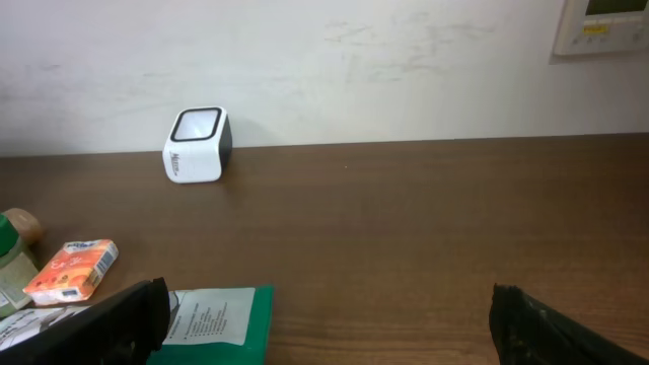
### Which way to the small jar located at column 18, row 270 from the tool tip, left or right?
left

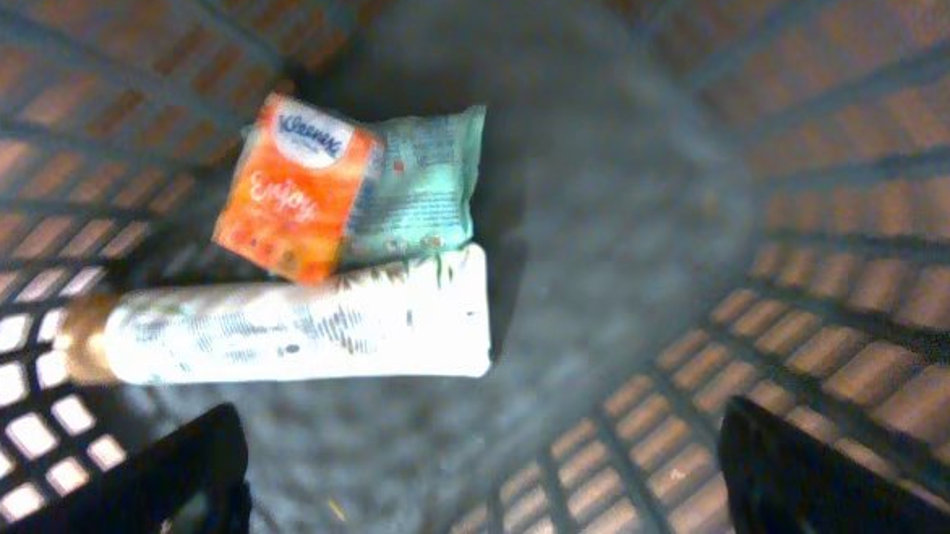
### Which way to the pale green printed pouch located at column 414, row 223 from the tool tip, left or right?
left

